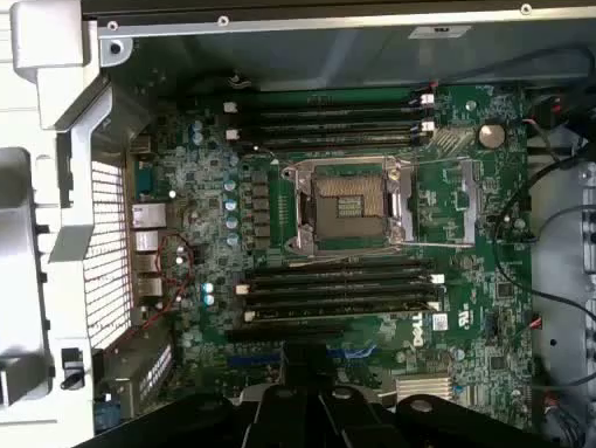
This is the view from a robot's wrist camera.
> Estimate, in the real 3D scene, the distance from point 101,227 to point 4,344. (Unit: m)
Roughly 0.191 m in a straight line.
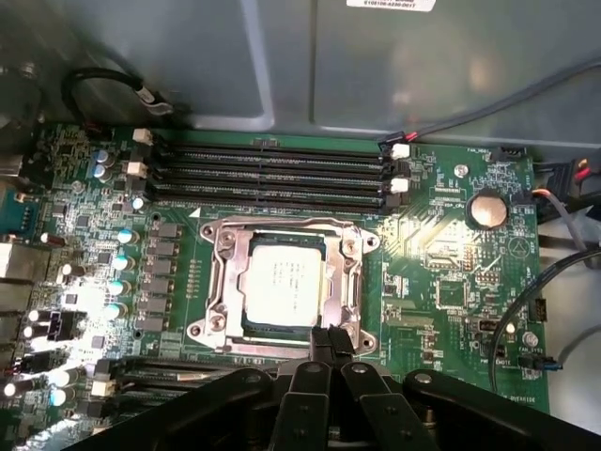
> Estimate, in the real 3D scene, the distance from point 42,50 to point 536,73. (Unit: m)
Roughly 0.221 m in a straight line.
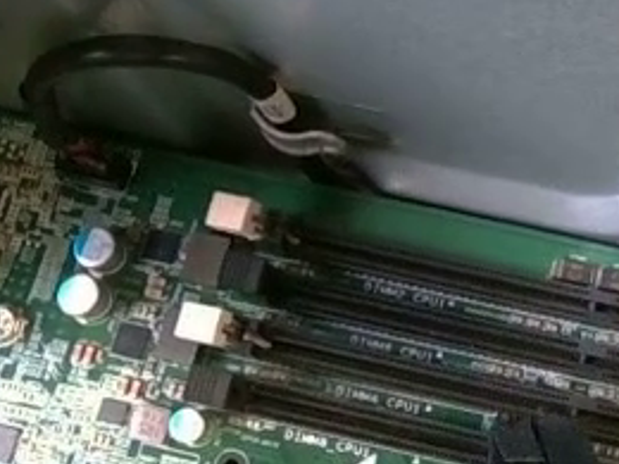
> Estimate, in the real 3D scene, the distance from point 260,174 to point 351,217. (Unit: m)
Roughly 0.021 m in a straight line.
